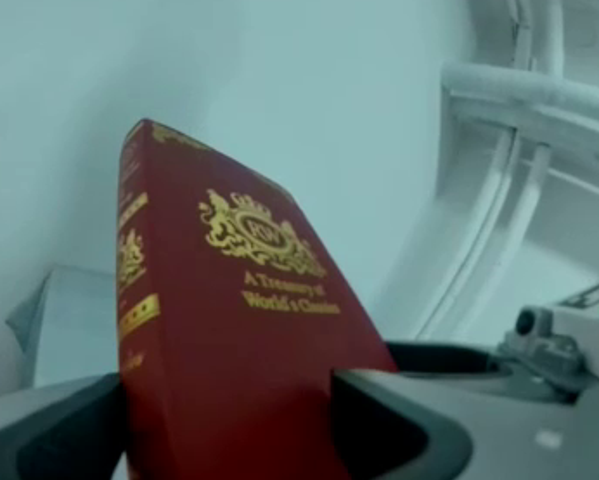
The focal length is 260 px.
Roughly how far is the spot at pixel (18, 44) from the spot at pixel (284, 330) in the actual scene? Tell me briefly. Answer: Approximately 57.2 cm.
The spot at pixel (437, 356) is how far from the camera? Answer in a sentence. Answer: The depth is 18.4 cm.
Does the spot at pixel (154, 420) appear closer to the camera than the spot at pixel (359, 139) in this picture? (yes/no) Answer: Yes.
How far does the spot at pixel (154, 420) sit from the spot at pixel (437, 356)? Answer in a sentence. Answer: They're about 19.3 cm apart.
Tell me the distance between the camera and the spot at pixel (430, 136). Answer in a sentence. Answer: It's 123.9 cm away.
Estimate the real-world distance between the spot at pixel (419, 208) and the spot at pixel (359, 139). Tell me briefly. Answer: Roughly 76.2 cm in a straight line.
